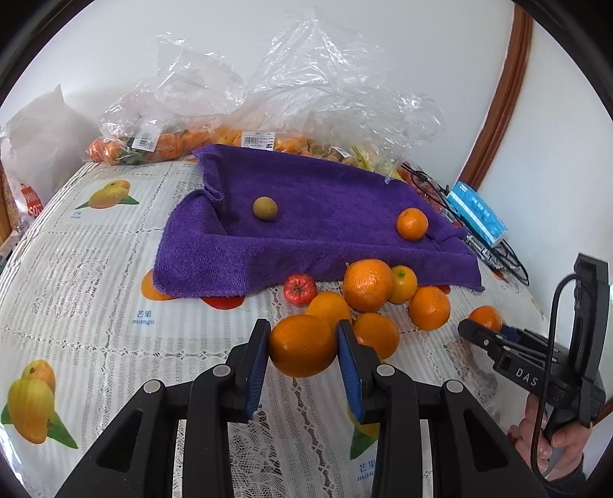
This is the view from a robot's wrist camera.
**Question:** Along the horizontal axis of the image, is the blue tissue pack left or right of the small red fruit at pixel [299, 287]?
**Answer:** Right

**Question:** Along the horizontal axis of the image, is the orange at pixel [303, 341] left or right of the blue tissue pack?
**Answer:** Left

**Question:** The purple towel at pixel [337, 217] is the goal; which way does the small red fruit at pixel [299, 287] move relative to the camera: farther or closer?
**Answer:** Farther

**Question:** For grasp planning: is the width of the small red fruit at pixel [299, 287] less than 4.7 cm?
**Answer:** Yes

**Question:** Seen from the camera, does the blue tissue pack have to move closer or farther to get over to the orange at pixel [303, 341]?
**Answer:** Closer

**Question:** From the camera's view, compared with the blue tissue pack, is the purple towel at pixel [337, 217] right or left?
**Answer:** Left

